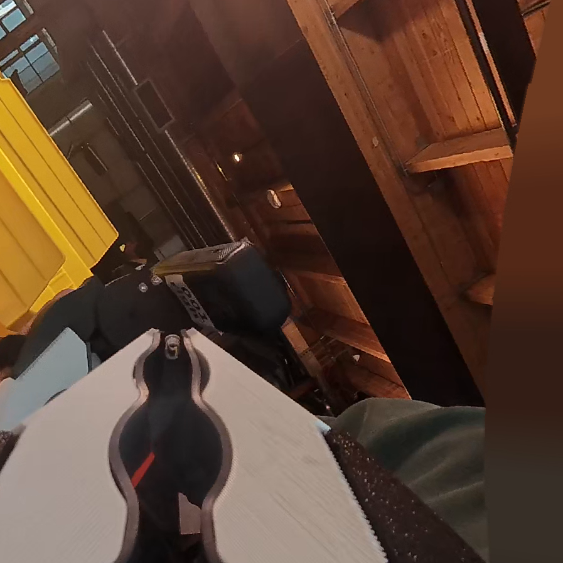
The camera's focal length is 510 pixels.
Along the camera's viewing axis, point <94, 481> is 75 mm out.
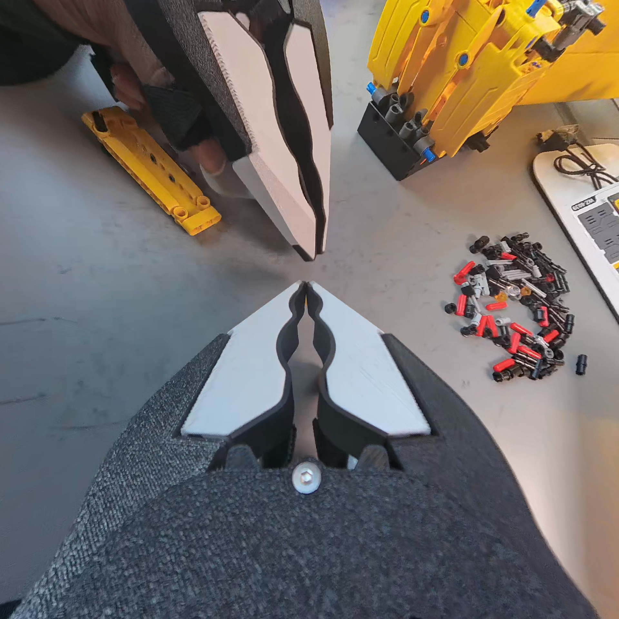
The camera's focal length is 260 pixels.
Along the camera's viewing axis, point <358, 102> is 225 mm out.
